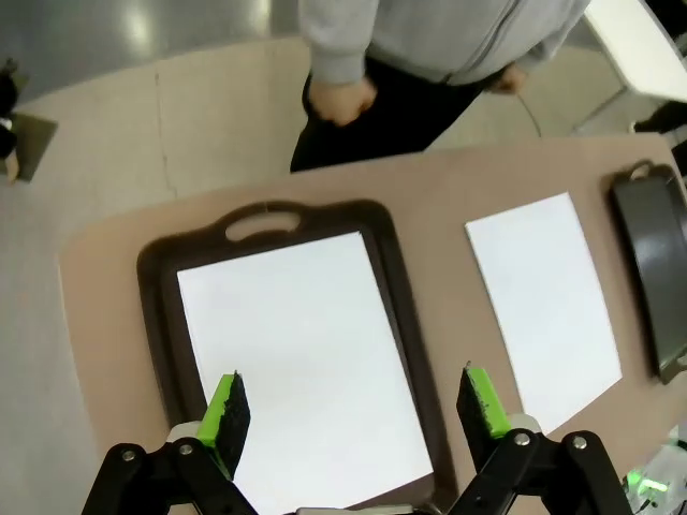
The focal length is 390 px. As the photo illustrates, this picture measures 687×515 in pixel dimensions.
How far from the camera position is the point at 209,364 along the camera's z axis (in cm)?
38.8

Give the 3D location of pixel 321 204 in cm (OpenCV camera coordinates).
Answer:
(-2.3, -6.3, 45.0)

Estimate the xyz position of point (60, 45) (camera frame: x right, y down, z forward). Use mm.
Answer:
(-1378, -1048, 1327)

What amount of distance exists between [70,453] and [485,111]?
2272 mm

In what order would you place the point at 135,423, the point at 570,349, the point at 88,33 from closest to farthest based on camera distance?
the point at 135,423
the point at 570,349
the point at 88,33

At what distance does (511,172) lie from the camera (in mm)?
518

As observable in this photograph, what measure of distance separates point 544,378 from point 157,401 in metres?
0.490

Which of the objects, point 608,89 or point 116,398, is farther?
point 608,89

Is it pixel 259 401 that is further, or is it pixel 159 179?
pixel 159 179

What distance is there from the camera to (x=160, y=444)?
0.362 m

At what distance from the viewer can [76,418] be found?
3.538ft

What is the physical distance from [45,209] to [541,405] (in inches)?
65.44

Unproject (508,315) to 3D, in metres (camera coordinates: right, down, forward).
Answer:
(0.219, 0.075, 0.470)

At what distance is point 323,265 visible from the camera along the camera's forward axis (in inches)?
17.05

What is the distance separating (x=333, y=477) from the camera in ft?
1.263

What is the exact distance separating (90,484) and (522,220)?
1.558 m

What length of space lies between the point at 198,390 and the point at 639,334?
2.232 feet

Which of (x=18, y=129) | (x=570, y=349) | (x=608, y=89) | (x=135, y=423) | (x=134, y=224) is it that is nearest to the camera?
(x=135, y=423)

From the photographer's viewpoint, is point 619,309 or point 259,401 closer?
point 259,401

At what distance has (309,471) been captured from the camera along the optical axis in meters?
0.382

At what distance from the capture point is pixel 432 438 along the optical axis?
407mm

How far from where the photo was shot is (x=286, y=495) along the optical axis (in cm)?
37.1

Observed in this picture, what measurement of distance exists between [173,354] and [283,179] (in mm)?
237
